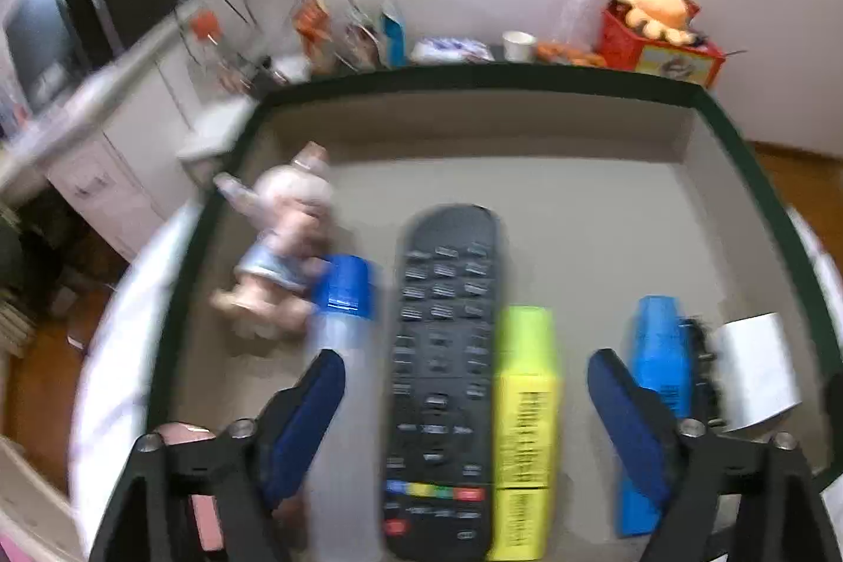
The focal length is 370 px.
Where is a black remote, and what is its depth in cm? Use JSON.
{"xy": [443, 369], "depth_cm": 13.2}
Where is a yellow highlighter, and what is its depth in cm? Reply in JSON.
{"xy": [525, 428], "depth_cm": 12.0}
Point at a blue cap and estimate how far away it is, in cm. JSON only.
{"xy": [346, 288], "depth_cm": 14.0}
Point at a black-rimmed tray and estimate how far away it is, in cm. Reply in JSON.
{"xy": [472, 77], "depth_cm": 18.4}
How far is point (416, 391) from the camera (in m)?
0.128
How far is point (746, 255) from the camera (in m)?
0.153
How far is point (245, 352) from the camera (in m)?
0.148
